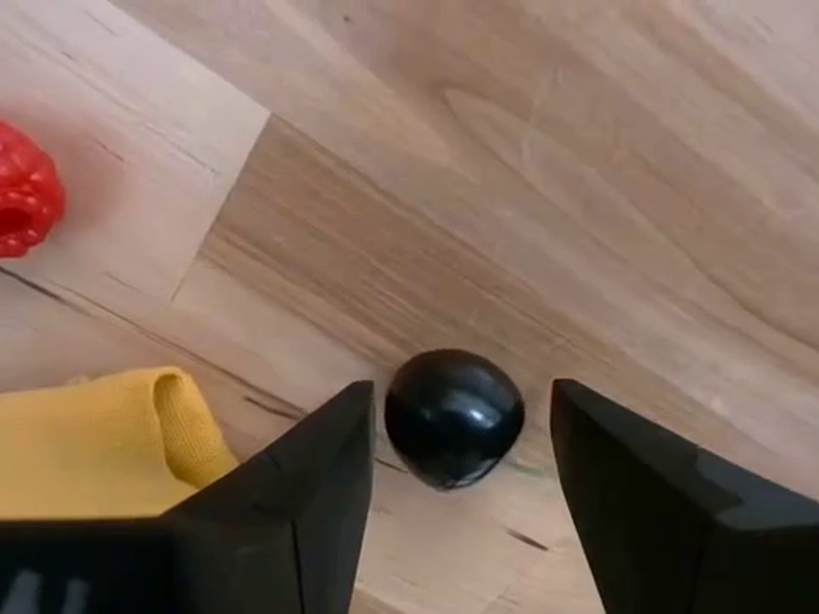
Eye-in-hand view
Q1. To move the yellow cloth seen at 103,449 farther from the middle of the picture, which way would it have to go, right or left?
A1. left

Q2. If one arm comes in from the left edge of the photo and another from the right, which arm is farther from the yellow cloth seen at 103,449, left or right?
A2. right

